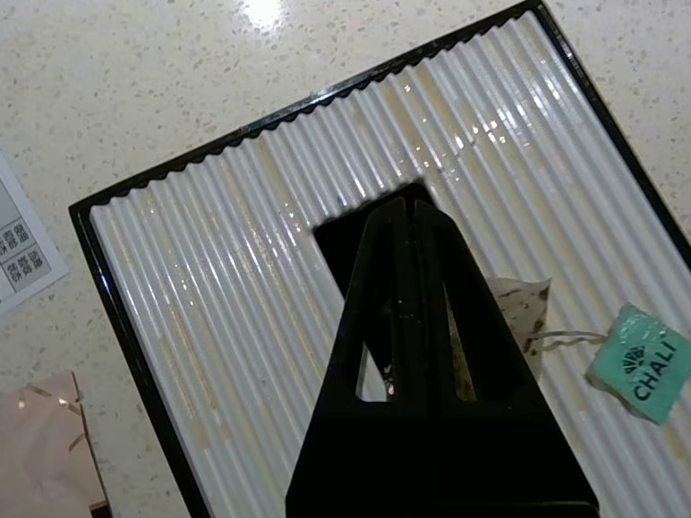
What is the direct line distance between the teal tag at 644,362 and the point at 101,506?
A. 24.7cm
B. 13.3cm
A
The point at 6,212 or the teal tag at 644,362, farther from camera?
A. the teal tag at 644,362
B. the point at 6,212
B
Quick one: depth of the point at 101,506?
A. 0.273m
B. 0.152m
A
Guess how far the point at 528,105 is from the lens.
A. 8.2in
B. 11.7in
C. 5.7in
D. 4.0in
C
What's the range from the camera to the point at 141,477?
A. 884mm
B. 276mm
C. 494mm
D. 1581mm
B
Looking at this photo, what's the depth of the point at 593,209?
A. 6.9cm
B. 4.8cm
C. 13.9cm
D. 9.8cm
C
